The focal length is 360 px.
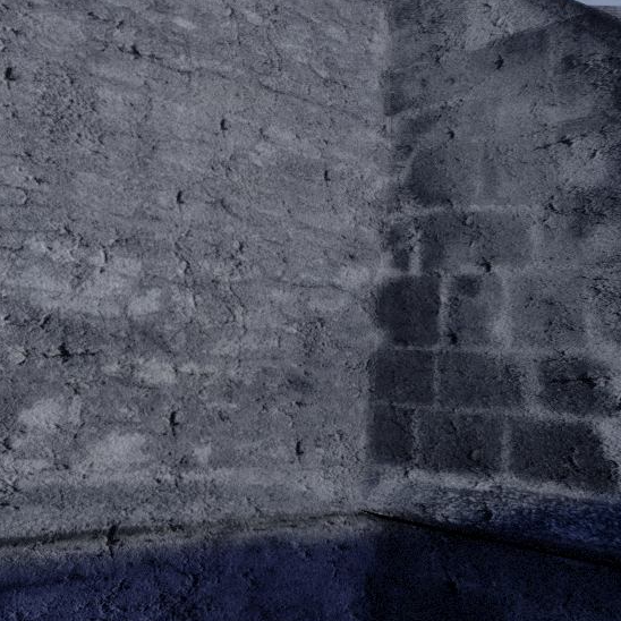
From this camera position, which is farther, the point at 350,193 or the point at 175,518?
the point at 350,193

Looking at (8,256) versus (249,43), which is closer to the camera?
(8,256)

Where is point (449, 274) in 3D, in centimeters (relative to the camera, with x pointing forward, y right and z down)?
(211, 82, -21)

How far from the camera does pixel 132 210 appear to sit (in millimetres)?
1865

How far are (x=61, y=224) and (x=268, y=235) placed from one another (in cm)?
98

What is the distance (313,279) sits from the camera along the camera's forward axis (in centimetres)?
213

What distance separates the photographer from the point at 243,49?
2.25 m

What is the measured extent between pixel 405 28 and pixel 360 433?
9.24 ft

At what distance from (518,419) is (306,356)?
3.75 feet

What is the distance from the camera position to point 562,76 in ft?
6.91

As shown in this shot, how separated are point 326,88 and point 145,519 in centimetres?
262

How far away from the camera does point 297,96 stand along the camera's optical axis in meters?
2.32

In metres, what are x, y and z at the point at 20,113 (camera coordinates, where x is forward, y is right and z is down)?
(1.78, -1.36, -0.92)

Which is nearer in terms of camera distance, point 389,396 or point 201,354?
point 201,354

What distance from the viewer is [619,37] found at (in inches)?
78.8

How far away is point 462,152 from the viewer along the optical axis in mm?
2265

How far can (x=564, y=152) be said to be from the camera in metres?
2.00

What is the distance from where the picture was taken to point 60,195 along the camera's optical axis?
69.7 inches

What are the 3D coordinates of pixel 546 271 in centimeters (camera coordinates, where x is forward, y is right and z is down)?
(190, 126, -21)

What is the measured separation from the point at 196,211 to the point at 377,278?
1124 millimetres

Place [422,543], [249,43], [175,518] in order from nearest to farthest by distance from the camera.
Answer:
[175,518], [422,543], [249,43]

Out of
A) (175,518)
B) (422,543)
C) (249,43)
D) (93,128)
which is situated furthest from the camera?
(249,43)

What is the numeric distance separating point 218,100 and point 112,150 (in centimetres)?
66
